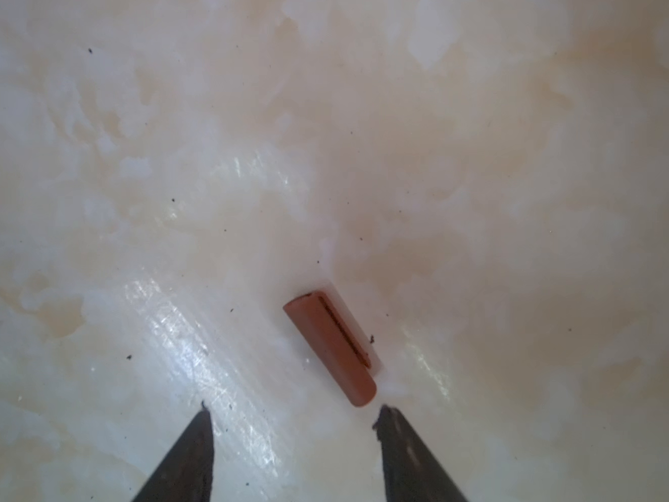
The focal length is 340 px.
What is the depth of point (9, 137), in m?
0.130
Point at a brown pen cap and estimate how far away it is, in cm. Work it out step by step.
Position in the image: (313, 313)
Opposite edges: (301, 296), (373, 396)
Apparent size = √((373 - 301)² + (396 - 296)²) = 123 px
True size ≈ 4.2 cm
Distance = focal length × true size / apparent size = 340 × 4.2 / 123 = 11.6 cm
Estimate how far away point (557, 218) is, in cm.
11.4
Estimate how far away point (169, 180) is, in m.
0.126
